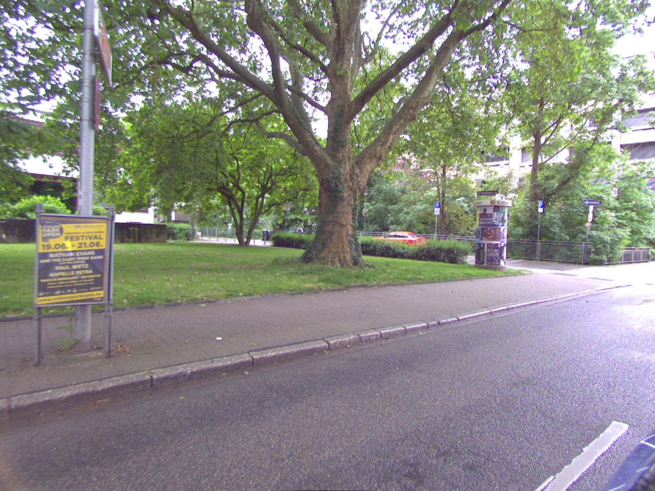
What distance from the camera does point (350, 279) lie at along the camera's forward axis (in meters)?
10.4

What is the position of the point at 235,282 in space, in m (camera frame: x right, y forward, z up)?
(-2.11, 9.25, -0.81)

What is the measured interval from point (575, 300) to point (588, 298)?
2.19ft

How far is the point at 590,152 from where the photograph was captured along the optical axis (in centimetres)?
2739

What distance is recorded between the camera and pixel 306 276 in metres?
10.4

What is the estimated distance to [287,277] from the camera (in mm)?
10228

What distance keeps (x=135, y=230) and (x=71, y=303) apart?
2340cm

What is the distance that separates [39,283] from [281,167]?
73.7 feet

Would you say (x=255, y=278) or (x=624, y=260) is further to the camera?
(x=624, y=260)

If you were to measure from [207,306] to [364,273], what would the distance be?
5117 mm

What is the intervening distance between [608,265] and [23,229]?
30.9 m

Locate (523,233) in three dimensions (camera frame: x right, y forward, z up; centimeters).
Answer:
(1249, 2595, 76)

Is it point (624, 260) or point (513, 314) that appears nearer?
point (513, 314)

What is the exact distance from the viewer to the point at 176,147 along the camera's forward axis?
1717cm

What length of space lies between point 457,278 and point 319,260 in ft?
14.9

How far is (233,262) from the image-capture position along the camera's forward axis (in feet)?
45.0

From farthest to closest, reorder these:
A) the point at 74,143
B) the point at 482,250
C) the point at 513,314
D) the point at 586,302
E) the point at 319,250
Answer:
the point at 482,250, the point at 74,143, the point at 319,250, the point at 586,302, the point at 513,314

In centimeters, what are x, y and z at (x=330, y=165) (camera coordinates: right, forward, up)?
(9, 1179, 225)

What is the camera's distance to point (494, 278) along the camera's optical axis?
45.1 ft

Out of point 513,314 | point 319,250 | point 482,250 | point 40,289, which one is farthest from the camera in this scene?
point 482,250

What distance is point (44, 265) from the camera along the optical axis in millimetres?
4180

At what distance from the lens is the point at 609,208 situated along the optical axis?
28.0 metres
